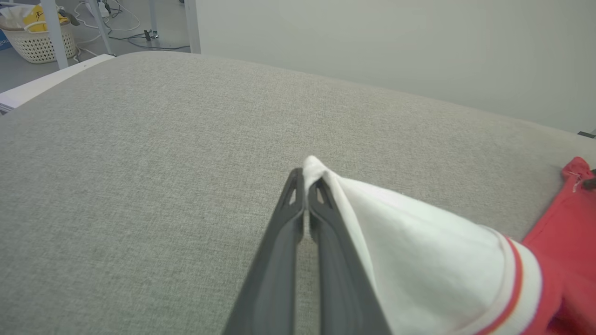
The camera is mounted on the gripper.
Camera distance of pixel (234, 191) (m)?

approx. 0.177 meters

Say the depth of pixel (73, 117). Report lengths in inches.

approx. 8.5 inches

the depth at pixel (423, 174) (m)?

approx. 0.221 meters

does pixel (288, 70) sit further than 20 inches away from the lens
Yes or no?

no

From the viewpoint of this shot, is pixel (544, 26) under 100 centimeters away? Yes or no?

yes

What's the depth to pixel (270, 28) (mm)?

approx. 558 millimeters

